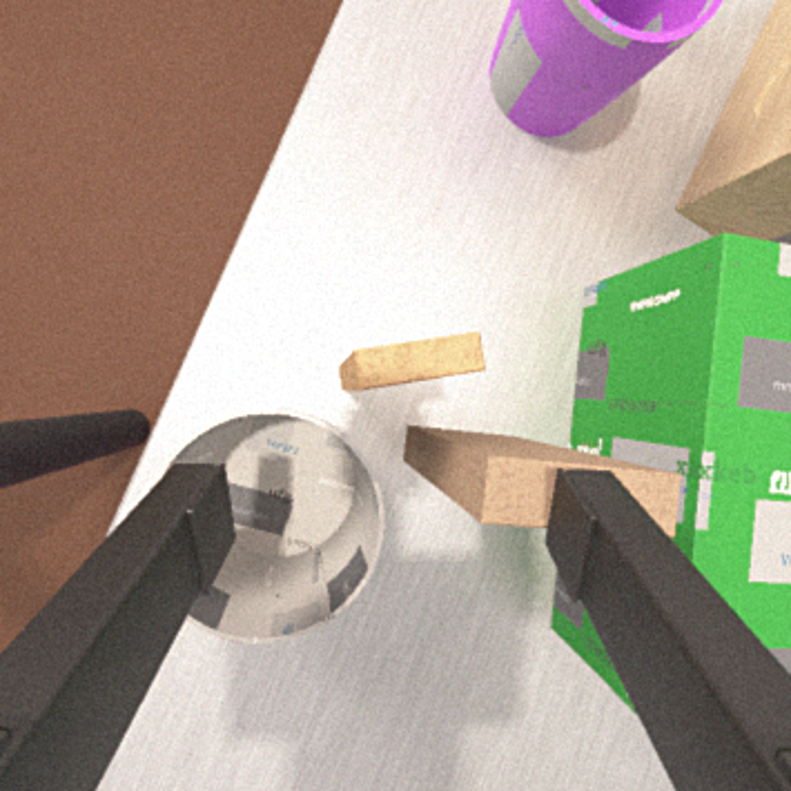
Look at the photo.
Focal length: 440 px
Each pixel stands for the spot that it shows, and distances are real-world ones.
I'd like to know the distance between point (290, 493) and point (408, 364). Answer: 10.6 centimetres
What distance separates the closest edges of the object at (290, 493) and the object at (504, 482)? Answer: 2.0 centimetres
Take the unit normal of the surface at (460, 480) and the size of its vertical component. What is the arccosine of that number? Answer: 90°
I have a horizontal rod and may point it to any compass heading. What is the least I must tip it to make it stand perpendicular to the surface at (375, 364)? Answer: 90°
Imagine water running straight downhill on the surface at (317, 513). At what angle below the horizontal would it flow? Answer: 0°
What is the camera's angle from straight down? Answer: 10°
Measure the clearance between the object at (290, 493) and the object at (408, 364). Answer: 1.3 centimetres
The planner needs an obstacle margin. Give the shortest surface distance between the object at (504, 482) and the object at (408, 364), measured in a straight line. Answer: 2.1 centimetres
